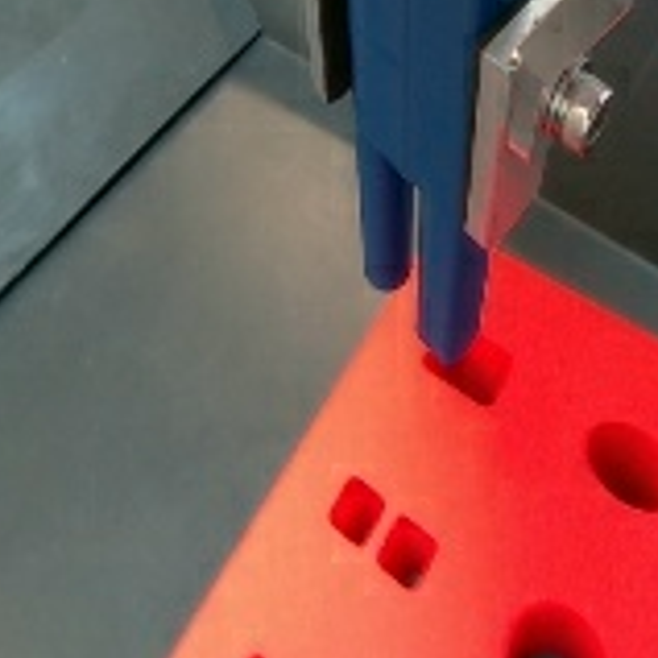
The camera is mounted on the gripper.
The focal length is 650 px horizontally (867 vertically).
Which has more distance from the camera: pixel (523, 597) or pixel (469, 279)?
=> pixel (523, 597)
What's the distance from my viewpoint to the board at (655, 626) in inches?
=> 8.9
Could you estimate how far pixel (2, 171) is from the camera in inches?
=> 17.2
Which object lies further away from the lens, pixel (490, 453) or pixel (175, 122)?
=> pixel (175, 122)
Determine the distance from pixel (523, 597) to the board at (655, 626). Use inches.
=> 1.8
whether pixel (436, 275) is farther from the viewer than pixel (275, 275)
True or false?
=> false
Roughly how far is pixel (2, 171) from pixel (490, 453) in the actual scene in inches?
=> 13.8
